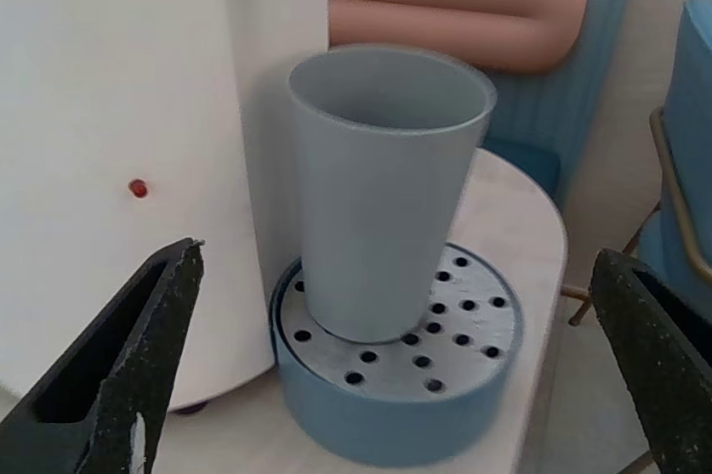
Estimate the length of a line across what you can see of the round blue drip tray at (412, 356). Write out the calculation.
True size ≈ 12.0 cm
Edges: (279, 371), (521, 345)
Size in the image = sqrt((521 - 279)^2 + (371 - 345)^2) = 243 px
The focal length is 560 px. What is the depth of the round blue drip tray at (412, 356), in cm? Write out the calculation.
Distance = focal length * true size / size in the image = 560 * 12.0 / 243 = 27.7 cm
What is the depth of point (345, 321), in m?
0.266
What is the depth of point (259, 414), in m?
0.297
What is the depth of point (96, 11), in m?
0.173
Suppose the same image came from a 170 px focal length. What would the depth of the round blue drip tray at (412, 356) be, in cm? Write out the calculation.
Distance = focal length * true size / size in the image = 170 * 12.0 / 243 = 8.4 cm
